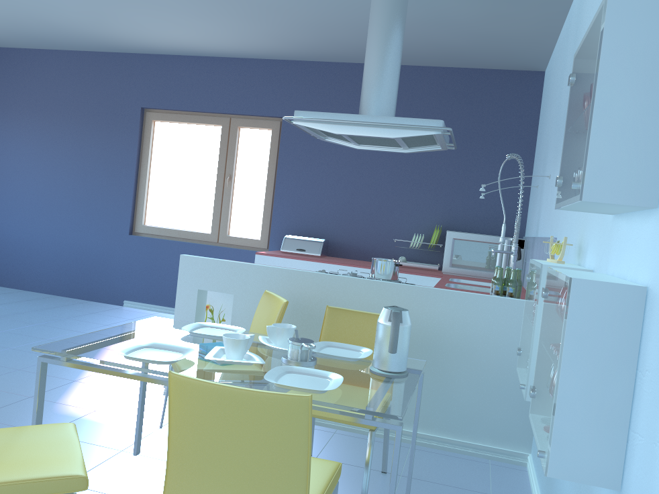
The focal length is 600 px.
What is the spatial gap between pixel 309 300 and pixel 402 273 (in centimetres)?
163

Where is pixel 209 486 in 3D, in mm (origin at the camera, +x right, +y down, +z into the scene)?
(-282, 564, 1405)

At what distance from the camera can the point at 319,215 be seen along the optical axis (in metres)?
5.42

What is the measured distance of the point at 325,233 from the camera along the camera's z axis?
17.7ft

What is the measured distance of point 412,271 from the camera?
15.4 feet

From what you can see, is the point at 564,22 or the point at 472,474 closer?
the point at 472,474

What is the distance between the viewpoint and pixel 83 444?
8.51ft

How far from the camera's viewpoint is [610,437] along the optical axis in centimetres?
130

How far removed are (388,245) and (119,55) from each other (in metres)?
3.27

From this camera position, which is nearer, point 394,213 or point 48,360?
point 48,360

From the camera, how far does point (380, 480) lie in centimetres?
256

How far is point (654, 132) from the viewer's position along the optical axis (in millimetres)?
1268

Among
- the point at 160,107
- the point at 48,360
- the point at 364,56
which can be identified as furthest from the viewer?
the point at 160,107

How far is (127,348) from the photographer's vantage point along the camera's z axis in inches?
75.6

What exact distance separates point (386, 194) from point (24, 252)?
383cm

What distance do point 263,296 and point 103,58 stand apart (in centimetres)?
413

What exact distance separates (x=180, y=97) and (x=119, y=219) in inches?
53.3

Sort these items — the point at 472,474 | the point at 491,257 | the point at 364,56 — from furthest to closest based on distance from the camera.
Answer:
the point at 364,56, the point at 491,257, the point at 472,474

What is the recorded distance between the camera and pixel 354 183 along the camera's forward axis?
533 cm

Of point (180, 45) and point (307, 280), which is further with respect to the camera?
point (180, 45)

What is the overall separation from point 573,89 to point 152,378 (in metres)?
1.48

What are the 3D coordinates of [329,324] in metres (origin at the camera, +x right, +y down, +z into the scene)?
(0.00, 0.35, 2.67)

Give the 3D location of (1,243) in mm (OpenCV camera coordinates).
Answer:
(-3451, -32, 6273)
